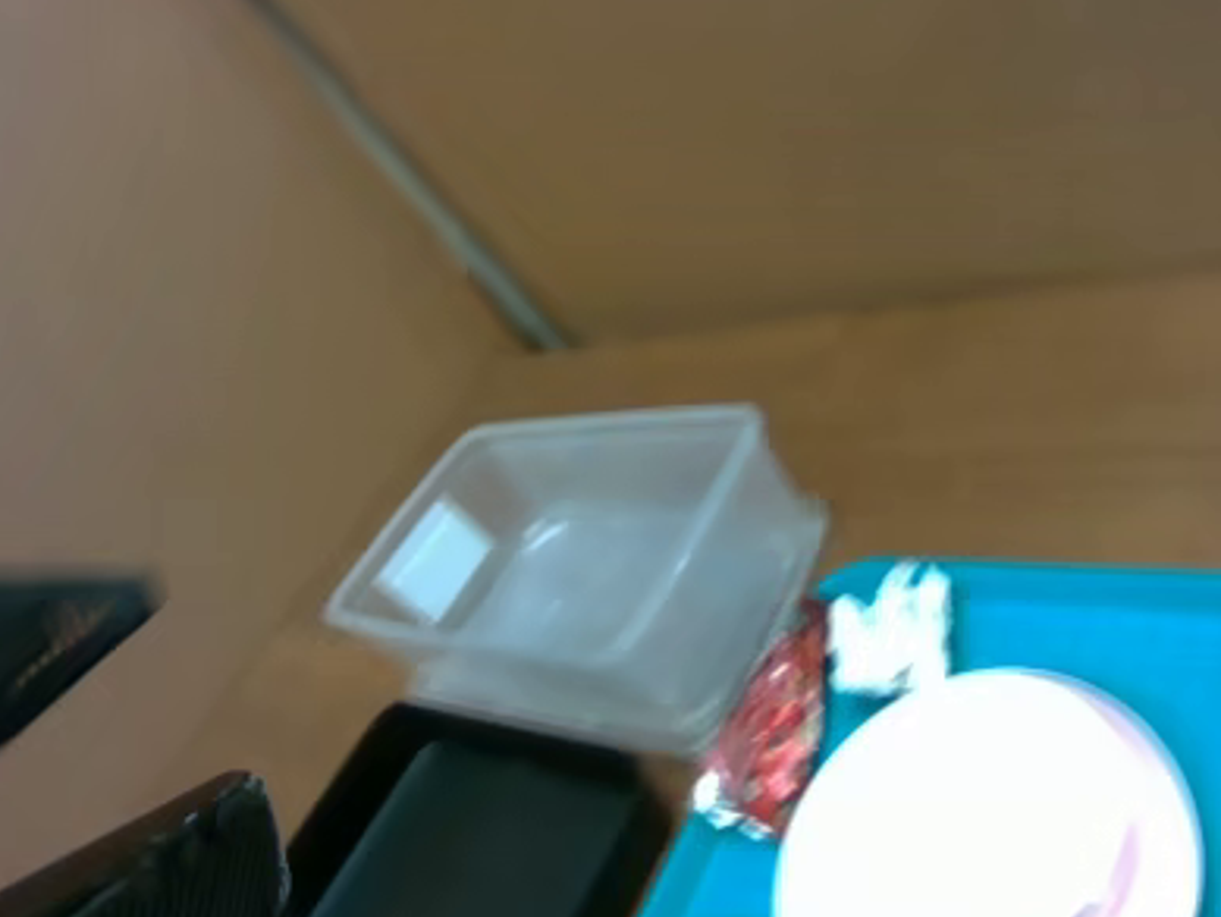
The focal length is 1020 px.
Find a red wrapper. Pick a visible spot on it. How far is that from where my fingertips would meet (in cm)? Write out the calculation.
Where the fingertips would meet: at (757, 832), depth ≈ 9.5 cm
Red wrapper: at (764, 748), depth ≈ 53.0 cm
Ahead = object depth - fingertip depth = 53.0 - 9.5 = 43.5 cm
Right of the fingertips ≈ 0.3 cm
Down from the fingertips ≈ 11.7 cm
Total distance = √(ahead² + right² + down²) = √(43.5² + 0.3² + 11.7²) = 45.0 cm
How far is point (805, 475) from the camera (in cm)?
71.9
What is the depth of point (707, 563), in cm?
56.1
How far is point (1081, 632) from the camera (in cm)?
50.3
